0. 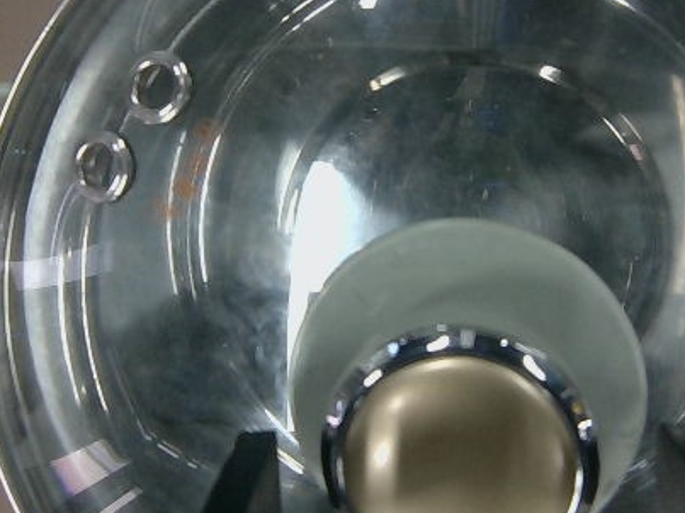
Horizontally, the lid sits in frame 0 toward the right.
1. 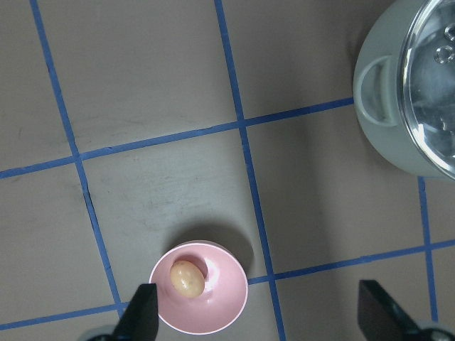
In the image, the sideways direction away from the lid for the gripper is left.
